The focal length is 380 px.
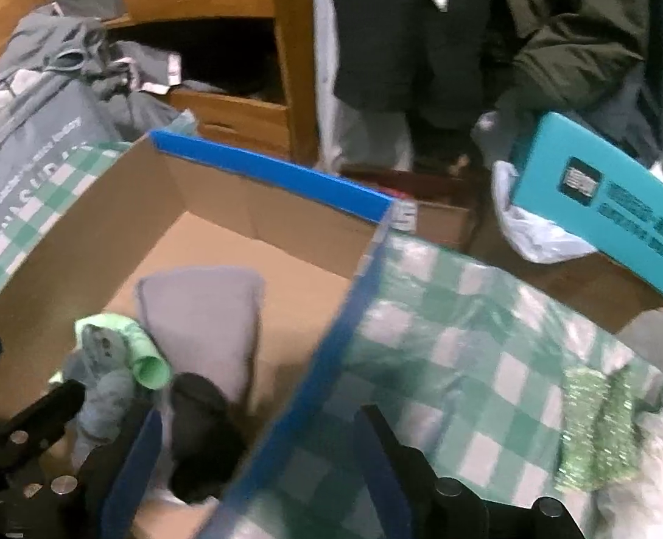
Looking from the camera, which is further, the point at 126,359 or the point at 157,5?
the point at 157,5

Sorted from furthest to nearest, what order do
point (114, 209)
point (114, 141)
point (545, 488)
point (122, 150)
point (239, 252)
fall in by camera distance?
point (114, 141) > point (122, 150) > point (239, 252) > point (114, 209) > point (545, 488)

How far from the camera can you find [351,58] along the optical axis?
0.470m

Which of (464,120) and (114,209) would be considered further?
(464,120)

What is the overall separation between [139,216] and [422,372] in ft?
0.933

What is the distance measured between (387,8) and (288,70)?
0.301 meters

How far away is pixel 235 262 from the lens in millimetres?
343

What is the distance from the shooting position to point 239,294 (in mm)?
296

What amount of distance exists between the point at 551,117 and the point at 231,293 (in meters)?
0.411

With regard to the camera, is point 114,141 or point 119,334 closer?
point 119,334

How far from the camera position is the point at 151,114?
0.777 m

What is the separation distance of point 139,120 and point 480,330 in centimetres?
82.2

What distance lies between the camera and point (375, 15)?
41.4 centimetres

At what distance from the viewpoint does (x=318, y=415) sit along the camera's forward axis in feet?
0.884

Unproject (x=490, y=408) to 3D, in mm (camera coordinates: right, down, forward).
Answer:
(126, 99, 256)

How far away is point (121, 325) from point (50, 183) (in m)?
0.318

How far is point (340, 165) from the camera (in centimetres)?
75.0

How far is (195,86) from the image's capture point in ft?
2.719

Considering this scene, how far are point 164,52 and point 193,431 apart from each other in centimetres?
94.4

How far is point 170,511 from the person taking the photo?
0.705 feet

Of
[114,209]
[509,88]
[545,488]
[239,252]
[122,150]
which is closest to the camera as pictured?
[545,488]

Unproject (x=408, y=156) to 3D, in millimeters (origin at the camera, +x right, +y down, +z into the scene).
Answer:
(173, -247, 788)

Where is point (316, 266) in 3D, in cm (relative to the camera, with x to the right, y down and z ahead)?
(-1.4, -0.3, 33.8)
